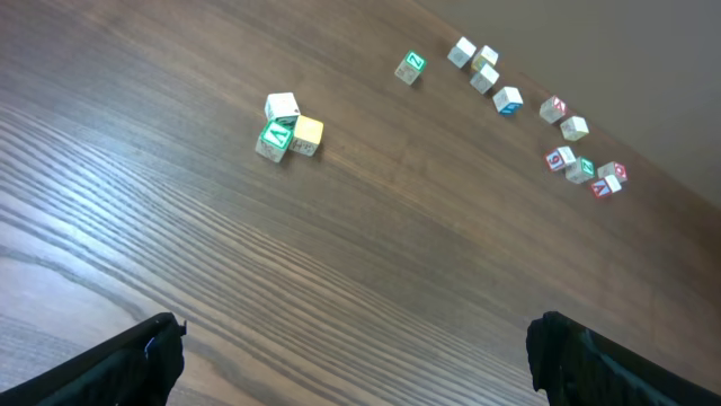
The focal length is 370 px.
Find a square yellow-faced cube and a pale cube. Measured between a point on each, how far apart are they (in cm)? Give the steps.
Square yellow-faced cube: at (309, 128), depth ≈ 41.4 cm
Pale cube: at (282, 106), depth ≈ 41.0 cm
Offset in the image plane ≈ 3.8 cm
Depth offset = 41.4 - 41.0 = 0.4 cm
Straight-line distance = √(offset in the image plane² + depth offset²) = √(3.8² + 0.4²) = 3.8 cm
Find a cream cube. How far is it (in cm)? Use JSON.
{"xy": [575, 129], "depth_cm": 63.1}
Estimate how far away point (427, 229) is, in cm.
46.2
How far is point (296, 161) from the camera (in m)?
0.426
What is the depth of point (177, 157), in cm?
37.4
